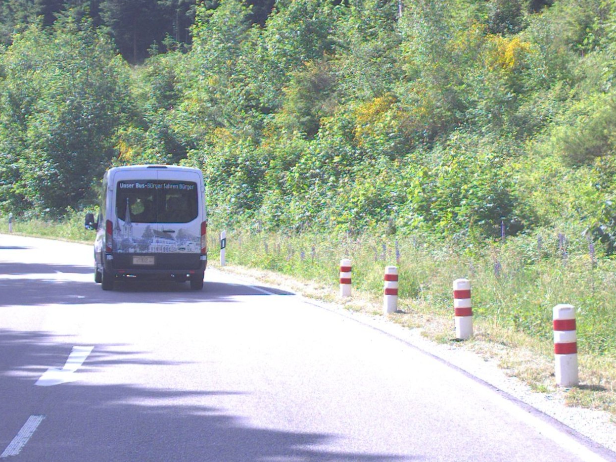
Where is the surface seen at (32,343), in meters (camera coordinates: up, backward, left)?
(-1.33, -20.23, 3.27)

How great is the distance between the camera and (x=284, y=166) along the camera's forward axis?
6296 centimetres

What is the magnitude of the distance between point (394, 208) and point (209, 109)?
31.0 m

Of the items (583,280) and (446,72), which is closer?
(583,280)

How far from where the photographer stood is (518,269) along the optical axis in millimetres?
27875

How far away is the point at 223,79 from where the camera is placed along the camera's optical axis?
7427 centimetres

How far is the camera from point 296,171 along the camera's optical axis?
59.8 metres

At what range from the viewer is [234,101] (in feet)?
243

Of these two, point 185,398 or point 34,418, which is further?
point 185,398

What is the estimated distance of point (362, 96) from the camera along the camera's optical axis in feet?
212

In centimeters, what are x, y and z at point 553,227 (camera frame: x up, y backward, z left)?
(6, -3220, -467)

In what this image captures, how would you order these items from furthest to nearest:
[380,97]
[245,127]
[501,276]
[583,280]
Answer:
1. [245,127]
2. [380,97]
3. [501,276]
4. [583,280]

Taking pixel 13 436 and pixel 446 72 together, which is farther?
pixel 446 72

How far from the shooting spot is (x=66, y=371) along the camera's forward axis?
16.7 m

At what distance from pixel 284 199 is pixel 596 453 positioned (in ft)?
162

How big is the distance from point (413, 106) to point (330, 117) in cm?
838

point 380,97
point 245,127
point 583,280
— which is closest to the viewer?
point 583,280

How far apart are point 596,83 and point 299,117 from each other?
675 inches

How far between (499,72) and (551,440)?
40953mm

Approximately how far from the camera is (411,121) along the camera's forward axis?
54808 mm

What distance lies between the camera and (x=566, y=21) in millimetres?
65444

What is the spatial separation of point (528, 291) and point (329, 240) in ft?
66.6

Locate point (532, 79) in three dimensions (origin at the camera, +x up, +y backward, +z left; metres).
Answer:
(5.03, -56.80, -7.54)
